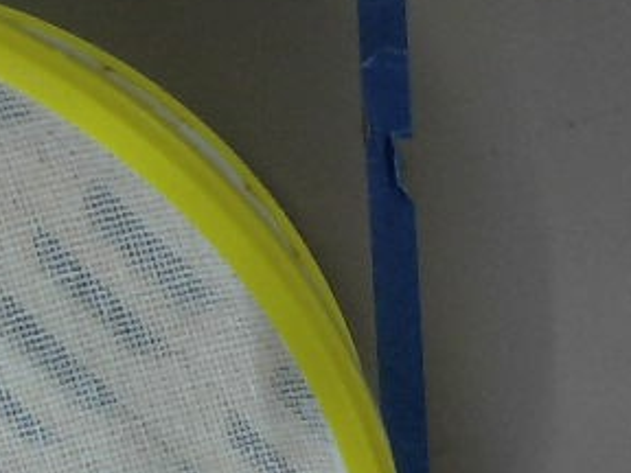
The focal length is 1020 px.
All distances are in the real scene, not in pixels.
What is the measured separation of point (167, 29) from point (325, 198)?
47mm

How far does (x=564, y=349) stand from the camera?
222mm

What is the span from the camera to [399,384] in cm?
22.2

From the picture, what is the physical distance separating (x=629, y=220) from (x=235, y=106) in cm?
8.7

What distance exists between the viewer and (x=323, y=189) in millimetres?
213

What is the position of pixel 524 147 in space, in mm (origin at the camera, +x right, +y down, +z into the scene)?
(44, -19, 214)

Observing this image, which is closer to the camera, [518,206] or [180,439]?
[180,439]

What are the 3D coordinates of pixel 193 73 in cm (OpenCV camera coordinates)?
(-2.5, -3.3, 20.8)

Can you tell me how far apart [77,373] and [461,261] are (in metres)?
0.083

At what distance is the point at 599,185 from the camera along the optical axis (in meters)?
0.216

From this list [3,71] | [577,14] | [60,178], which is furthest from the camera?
[577,14]

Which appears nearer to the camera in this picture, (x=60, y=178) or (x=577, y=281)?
(x=60, y=178)

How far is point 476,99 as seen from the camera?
212 mm

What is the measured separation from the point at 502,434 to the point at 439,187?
0.057 m

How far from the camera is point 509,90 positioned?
0.212 m

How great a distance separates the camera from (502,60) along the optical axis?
21.1 centimetres

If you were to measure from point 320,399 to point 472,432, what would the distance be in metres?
0.078

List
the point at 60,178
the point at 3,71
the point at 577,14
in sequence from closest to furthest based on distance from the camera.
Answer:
the point at 3,71 → the point at 60,178 → the point at 577,14

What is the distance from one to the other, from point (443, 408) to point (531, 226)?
4.4cm

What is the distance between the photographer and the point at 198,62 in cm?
20.7

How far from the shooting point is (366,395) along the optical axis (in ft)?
0.525

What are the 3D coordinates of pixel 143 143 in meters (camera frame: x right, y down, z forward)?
(-0.025, -0.014, 0.148)
